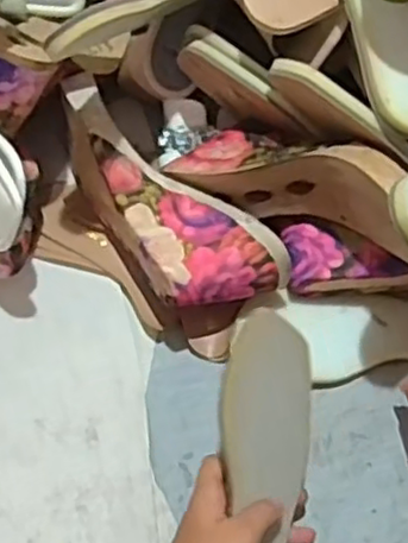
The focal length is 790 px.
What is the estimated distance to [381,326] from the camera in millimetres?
615

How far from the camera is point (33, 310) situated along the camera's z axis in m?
0.639

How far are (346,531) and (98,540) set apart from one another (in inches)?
6.98

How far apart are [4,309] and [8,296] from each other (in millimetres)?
11

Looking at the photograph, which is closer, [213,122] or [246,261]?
[246,261]

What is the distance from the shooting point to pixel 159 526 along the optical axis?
1.826 feet

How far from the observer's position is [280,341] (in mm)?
539

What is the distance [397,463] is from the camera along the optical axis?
577 mm

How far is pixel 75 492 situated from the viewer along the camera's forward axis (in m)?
0.571

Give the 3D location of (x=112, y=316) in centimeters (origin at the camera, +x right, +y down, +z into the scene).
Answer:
(-7.2, 3.6, 63.0)

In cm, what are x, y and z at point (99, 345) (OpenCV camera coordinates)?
(-8.1, 5.8, 62.0)

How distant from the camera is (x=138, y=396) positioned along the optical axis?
0.602 m

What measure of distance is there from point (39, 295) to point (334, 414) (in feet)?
0.827

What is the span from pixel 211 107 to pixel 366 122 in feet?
0.602

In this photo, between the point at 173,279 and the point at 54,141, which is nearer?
the point at 173,279

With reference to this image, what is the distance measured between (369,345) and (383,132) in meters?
0.174

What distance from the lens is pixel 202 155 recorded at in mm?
612

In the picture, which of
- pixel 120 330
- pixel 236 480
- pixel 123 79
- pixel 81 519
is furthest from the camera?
pixel 123 79

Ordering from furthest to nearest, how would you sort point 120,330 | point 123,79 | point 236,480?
1. point 123,79
2. point 120,330
3. point 236,480

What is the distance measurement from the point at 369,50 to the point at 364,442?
0.283 meters

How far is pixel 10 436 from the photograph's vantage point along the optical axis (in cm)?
59.1

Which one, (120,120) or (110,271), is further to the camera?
(120,120)

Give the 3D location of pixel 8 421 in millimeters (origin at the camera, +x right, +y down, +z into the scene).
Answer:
(-145, 113, 597)
